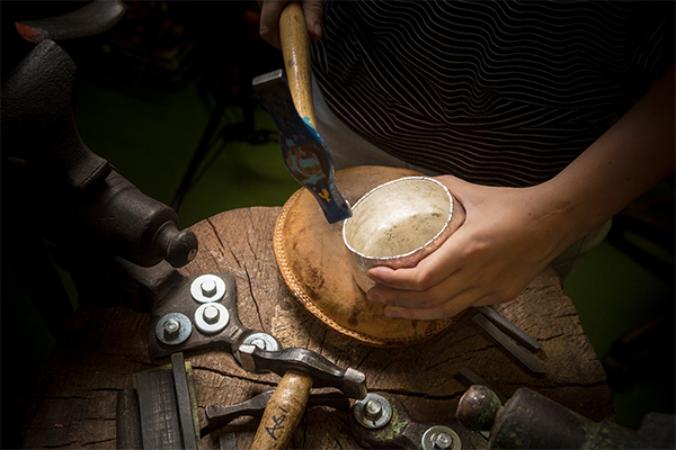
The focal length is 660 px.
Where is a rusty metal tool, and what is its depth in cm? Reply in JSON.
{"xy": [509, 345], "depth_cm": 52.8}
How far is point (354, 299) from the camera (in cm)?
52.0
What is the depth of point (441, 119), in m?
0.541
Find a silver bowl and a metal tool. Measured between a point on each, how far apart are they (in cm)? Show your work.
Silver bowl: at (399, 225), depth ≈ 49.8 cm
Metal tool: at (259, 406), depth ≈ 47.9 cm
Offset in the image plane ≈ 16.8 cm
Depth offset = 49.8 - 47.9 = 1.9 cm
Straight-line distance = √(offset in the image plane² + depth offset²) = √(16.8² + 1.9²) = 16.9 cm
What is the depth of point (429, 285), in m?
0.455
